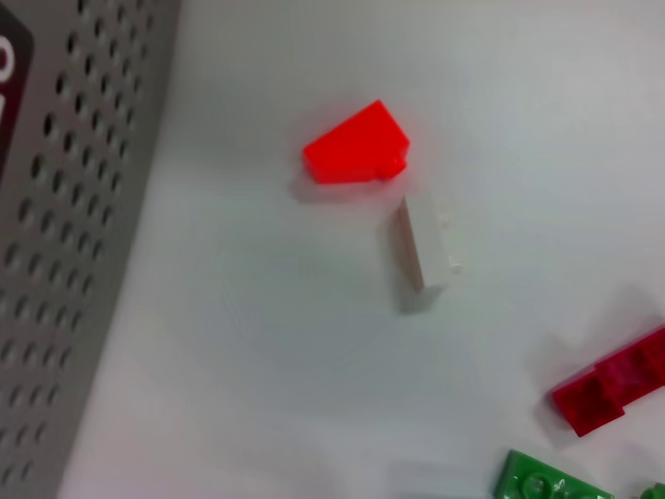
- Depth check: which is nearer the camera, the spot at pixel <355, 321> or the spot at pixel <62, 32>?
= spot at pixel <62, 32>
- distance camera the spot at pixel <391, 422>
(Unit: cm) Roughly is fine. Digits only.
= 21
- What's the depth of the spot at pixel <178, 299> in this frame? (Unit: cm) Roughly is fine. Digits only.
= 22
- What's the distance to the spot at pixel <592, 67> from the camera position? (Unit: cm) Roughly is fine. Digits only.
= 23
